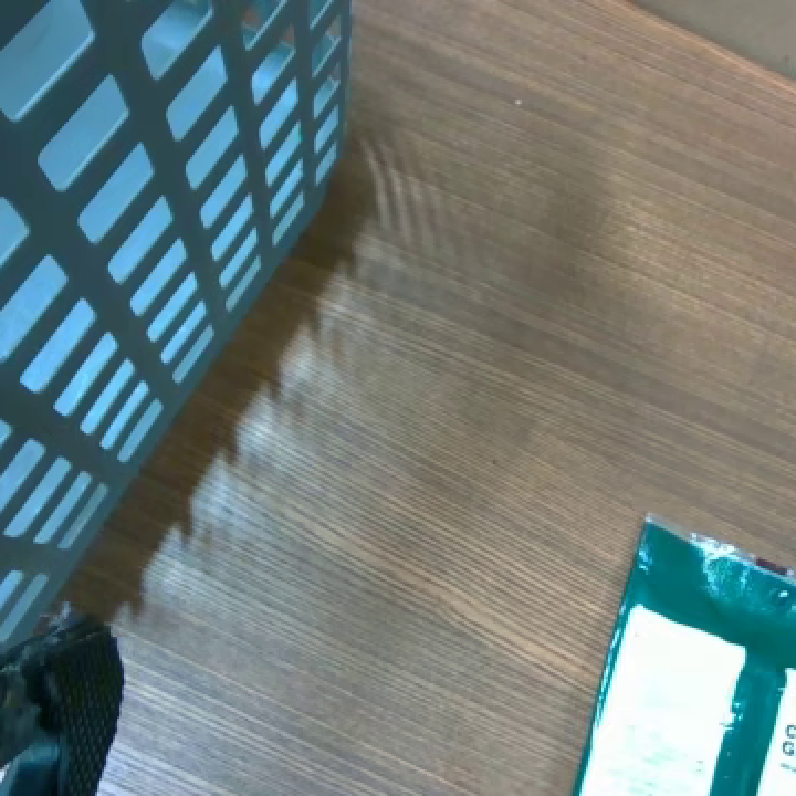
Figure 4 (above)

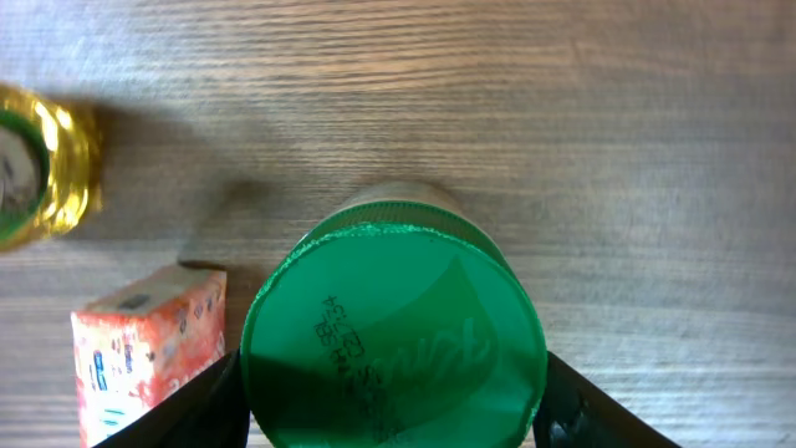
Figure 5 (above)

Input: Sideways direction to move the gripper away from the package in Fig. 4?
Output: Left.
